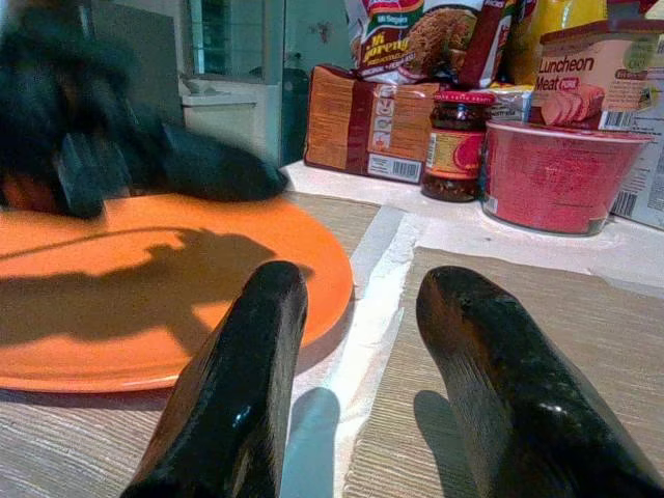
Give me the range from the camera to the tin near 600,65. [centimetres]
about 31.2 centimetres
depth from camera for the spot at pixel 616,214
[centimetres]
about 42.3 centimetres
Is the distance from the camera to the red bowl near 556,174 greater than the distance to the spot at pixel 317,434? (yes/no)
yes
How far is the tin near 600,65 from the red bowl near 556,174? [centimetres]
about 8.4 centimetres
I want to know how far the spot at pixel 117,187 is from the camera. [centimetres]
about 14.4 centimetres
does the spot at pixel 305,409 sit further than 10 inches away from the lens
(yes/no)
no
